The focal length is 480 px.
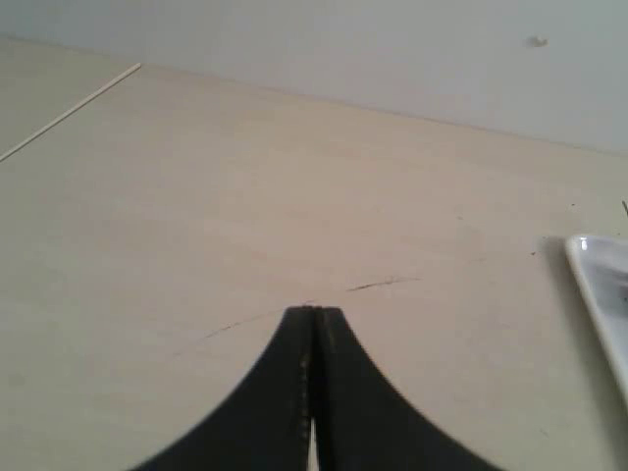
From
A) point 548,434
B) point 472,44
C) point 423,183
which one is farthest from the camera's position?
point 472,44

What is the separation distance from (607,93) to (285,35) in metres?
0.418

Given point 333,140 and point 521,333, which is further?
point 333,140

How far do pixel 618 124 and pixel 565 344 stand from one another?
400mm

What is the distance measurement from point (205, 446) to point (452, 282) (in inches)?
14.55

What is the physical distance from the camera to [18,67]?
2.191 ft

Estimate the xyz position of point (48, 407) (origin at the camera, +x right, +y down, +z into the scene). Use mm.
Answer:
(-151, 111, 280)

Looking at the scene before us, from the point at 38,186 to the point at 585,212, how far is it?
550 millimetres

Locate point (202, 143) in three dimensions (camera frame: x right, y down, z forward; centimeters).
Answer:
(-12.6, -8.1, 55.4)

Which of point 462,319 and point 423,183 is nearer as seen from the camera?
point 462,319

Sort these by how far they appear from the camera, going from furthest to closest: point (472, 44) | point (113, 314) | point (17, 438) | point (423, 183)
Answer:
point (472, 44) → point (423, 183) → point (113, 314) → point (17, 438)

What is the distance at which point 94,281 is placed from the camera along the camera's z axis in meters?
0.364

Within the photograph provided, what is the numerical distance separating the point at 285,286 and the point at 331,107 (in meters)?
0.366

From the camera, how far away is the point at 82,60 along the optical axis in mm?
713

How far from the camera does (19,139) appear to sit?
1.686 ft

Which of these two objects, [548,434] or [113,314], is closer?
[548,434]

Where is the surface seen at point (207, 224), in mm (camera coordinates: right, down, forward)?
(-94, 9, 433)

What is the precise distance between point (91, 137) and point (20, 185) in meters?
0.107

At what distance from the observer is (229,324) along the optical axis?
1.127 ft

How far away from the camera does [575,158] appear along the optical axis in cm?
62.8

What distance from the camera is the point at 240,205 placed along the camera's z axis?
46.2 centimetres

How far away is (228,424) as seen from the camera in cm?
6.9

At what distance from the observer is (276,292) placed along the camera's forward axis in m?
0.374
